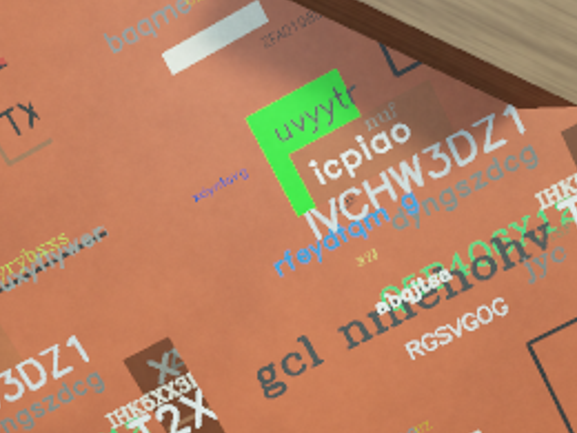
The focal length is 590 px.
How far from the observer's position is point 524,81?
0.156 meters

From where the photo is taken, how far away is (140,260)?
0.639 ft

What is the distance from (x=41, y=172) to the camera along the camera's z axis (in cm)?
18.8

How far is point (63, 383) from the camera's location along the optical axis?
0.201 meters

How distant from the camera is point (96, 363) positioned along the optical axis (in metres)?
0.200

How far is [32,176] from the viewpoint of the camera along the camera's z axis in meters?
0.189

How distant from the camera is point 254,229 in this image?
19.5 centimetres

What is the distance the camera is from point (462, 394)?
208 mm

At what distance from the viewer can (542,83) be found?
155mm
